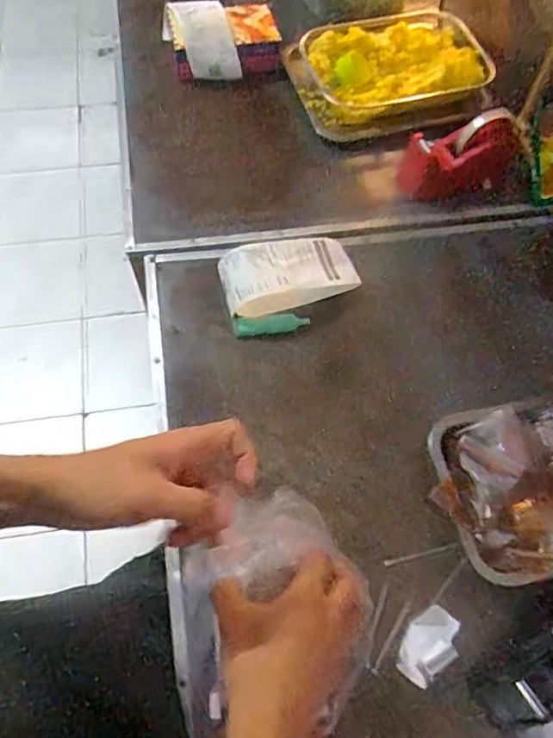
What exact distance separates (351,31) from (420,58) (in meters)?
0.130

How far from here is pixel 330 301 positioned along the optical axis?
797mm

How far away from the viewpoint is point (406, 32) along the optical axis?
1015 mm

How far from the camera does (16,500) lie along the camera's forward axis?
37.6cm

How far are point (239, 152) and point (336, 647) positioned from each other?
841 mm

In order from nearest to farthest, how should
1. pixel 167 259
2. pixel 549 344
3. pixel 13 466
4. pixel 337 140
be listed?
pixel 13 466 < pixel 549 344 < pixel 167 259 < pixel 337 140

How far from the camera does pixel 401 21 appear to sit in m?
1.017

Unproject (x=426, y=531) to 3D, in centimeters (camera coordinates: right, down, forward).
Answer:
(16.9, 18.2, 65.9)

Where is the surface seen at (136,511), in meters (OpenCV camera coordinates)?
(-0.092, 0.094, 0.388)

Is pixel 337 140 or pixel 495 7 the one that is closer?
pixel 337 140

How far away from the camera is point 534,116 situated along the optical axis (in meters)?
0.831

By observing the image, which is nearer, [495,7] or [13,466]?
[13,466]

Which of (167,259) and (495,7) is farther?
(495,7)

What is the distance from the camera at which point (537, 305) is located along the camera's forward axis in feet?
2.547

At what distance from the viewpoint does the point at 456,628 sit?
2.040ft

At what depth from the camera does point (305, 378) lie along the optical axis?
29.60 inches

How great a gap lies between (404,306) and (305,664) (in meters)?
0.500

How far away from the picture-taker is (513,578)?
2.022 ft

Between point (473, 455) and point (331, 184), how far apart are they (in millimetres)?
511

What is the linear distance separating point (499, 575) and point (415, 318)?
0.331 metres

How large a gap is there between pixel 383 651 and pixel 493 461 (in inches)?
9.51

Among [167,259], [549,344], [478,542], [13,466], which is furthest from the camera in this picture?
[167,259]

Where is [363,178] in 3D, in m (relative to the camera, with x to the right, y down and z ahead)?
(0.139, -0.303, 0.932)
